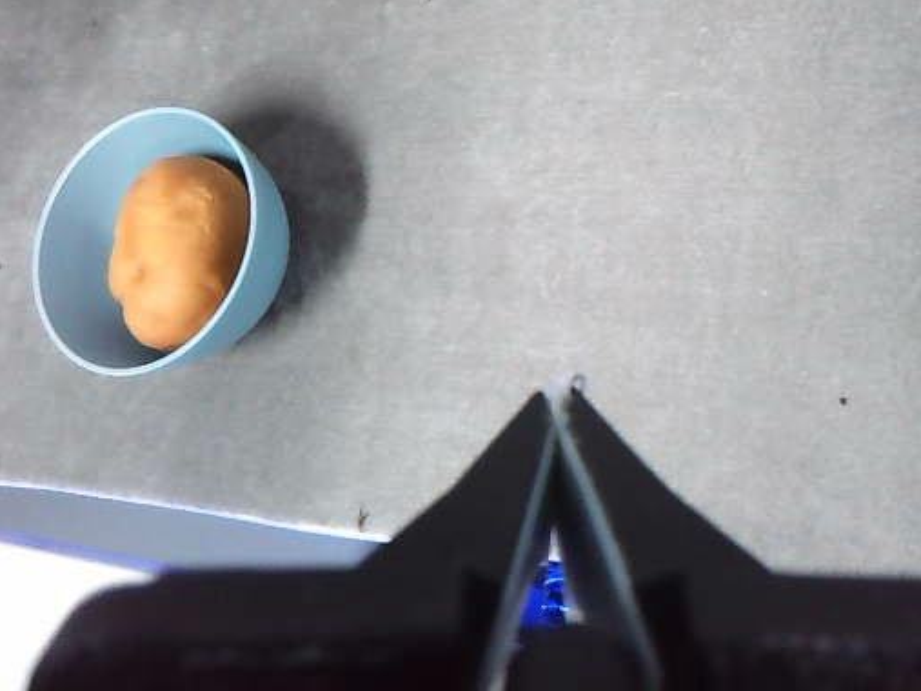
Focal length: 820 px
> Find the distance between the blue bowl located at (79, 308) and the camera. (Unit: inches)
15.2
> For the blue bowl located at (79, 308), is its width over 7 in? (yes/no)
no
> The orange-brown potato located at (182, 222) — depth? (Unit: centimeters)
35.9
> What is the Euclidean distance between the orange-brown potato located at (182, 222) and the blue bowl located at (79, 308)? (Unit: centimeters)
7.6
